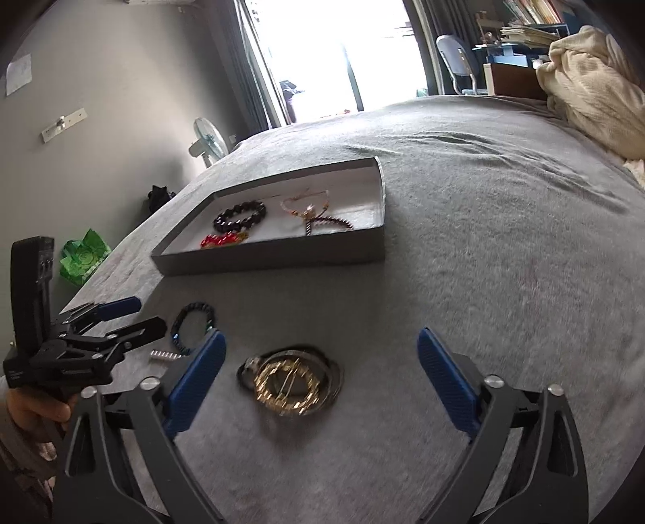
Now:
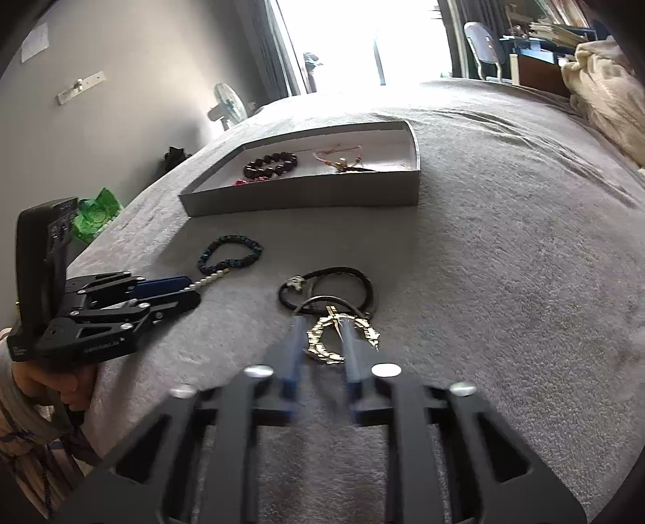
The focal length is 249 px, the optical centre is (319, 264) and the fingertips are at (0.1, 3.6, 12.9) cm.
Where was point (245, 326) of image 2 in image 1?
[210, 406]
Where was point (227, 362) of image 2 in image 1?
[197, 440]
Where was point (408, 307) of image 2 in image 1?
[368, 387]
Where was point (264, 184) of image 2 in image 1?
[226, 248]
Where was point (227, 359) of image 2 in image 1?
[196, 438]
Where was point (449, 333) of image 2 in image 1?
[409, 414]
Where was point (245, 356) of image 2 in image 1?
[212, 436]
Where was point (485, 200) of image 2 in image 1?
[459, 245]
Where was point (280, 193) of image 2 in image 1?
[243, 257]
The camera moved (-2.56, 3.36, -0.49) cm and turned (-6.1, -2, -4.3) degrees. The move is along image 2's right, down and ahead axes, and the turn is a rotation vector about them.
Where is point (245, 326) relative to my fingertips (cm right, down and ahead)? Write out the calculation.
Same point in image 1: (210, 406)
Lens distortion: too large to triangulate
Estimated depth ~ 15.0 cm
Right of the camera ~ -4.7 cm
Down from the camera ~ 3.9 cm
From the fingertips = (right, down, depth) - fingertips = (-4.7, 3.9, 15.0) - (0.1, 3.6, 12.9) = (-4.8, 0.3, 2.1) cm
Is that point where the fingertips would close? no
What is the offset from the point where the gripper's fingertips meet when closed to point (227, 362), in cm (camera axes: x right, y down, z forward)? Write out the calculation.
Same point in image 1: (197, 440)
Lens distortion: too large to triangulate
Estimated depth ~ 12.9 cm
Right of the camera ~ -5.3 cm
Down from the camera ~ 5.6 cm
From the fingertips = (right, down, depth) - fingertips = (-5.3, 5.6, 12.9) - (0.1, 3.6, 12.9) = (-5.4, 2.0, 0.0) cm
Is that point where the fingertips would close? no
